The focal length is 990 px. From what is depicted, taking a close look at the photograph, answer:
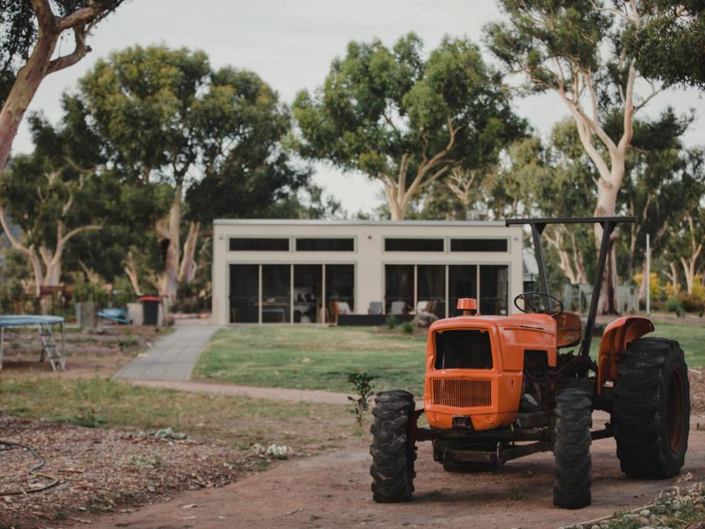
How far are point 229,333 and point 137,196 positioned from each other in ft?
63.9

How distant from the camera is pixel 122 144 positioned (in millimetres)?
49137

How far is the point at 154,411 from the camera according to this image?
12.7 metres

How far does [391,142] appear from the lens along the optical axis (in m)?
50.2

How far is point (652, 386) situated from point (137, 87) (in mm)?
45493

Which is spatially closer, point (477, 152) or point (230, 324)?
point (230, 324)

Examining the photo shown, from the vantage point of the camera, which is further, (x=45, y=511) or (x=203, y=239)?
(x=203, y=239)

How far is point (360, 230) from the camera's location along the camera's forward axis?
39407 millimetres

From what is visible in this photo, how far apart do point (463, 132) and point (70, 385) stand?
37.5m

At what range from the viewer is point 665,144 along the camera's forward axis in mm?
42993

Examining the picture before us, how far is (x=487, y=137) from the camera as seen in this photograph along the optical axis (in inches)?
1954

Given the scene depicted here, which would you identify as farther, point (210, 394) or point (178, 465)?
point (210, 394)

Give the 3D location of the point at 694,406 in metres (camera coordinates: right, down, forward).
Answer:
(4.50, 1.86, 12.89)

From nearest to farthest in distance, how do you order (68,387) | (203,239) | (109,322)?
(68,387), (109,322), (203,239)

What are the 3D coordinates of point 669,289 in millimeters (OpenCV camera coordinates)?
(20568, 1605, 63568)

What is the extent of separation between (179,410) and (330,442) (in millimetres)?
2841

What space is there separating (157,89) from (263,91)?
6.50 m

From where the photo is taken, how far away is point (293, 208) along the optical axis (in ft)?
203

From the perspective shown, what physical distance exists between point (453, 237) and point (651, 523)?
113 ft

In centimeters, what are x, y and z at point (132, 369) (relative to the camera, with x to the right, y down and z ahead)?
(-414, 197, 1865)

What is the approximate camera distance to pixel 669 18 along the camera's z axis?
55.6 ft

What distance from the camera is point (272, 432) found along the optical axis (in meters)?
11.3

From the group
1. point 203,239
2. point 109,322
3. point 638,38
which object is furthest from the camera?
point 203,239
